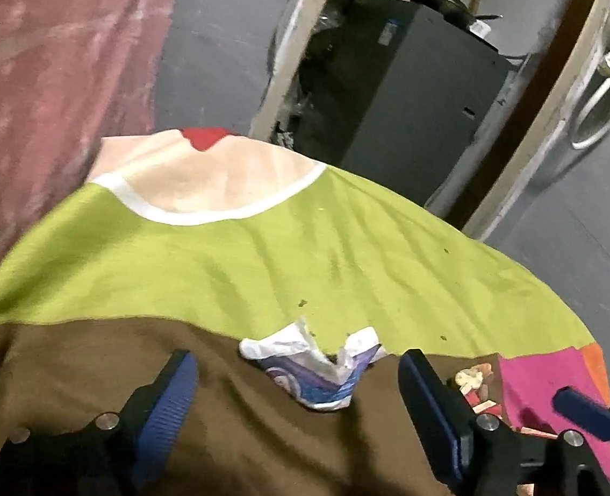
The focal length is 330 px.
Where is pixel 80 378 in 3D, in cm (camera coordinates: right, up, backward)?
(-7.7, -4.3, -8.7)

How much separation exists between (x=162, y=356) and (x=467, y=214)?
1028 millimetres

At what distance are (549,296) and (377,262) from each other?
0.718ft

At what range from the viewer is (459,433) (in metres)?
0.066

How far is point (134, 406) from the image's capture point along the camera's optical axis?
0.235 ft

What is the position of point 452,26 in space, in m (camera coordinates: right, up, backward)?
(0.474, 0.716, -0.801)

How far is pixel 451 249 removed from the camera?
0.936 ft

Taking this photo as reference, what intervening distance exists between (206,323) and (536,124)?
0.993 meters

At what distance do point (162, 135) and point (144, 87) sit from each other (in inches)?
8.92

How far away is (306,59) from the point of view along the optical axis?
1399mm

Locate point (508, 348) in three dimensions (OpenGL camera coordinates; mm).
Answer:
(158, -75, -211)

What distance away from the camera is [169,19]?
1.151 ft

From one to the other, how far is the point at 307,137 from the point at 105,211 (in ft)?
4.416

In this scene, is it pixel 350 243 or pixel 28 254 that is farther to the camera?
pixel 350 243

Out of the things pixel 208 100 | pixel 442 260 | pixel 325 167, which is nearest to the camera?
pixel 442 260

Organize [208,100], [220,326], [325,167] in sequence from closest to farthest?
[220,326]
[325,167]
[208,100]

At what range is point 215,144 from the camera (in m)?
0.193

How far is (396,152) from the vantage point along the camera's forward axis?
3.634 feet

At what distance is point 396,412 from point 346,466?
1.66 inches

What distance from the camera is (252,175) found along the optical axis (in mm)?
211

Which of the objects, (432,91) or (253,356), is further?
(432,91)

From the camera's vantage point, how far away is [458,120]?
1060mm

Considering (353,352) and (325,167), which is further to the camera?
(325,167)
